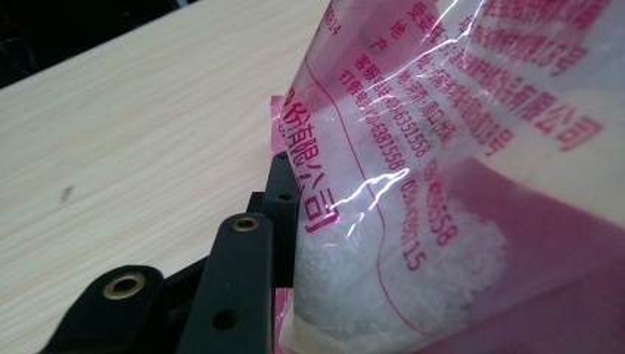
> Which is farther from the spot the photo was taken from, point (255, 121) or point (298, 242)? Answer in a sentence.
Looking at point (255, 121) and point (298, 242), the one further back is point (255, 121).
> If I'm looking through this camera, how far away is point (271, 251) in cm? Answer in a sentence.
The distance between the lens and point (271, 251) is 7 cm.
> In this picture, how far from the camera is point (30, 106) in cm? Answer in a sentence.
The camera sees point (30, 106) at a depth of 32 cm.
